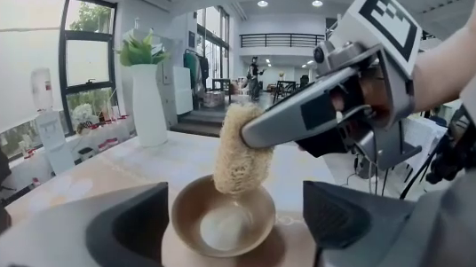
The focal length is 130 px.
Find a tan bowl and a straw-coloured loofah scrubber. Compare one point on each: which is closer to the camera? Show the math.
Tan bowl: pixel (224, 218), depth ≈ 15.0 cm
Straw-coloured loofah scrubber: pixel (243, 150), depth ≈ 12.6 cm
Compare the depths: 12.6 < 15.0
Closer: straw-coloured loofah scrubber
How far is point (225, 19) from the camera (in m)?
5.586
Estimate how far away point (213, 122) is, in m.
2.616
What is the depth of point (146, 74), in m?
0.310
